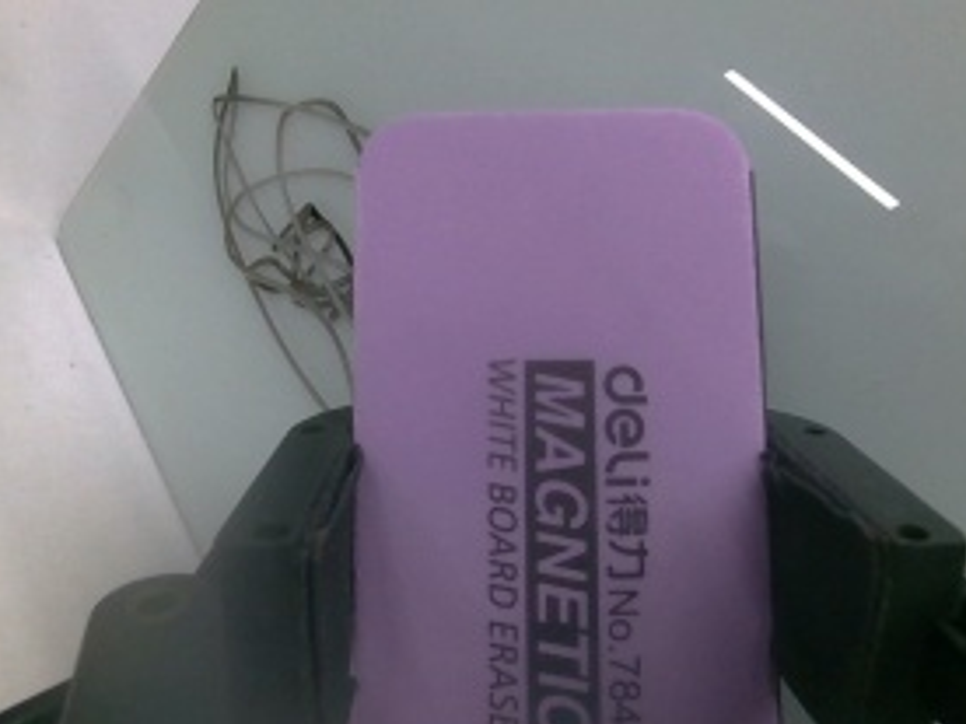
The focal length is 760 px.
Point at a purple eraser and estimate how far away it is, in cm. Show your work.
Location: (565, 715)
Endpoints: (362, 475), (757, 475)
Apparent size = 757 - 362 = 395 px
Physical size ≈ 4.4 cm
Depth = focal length × physical size / apparent size = 760 × 4.4 / 395 = 8.5 cm
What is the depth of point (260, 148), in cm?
17.4
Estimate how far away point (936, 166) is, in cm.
10.4
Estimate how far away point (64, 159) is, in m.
0.241
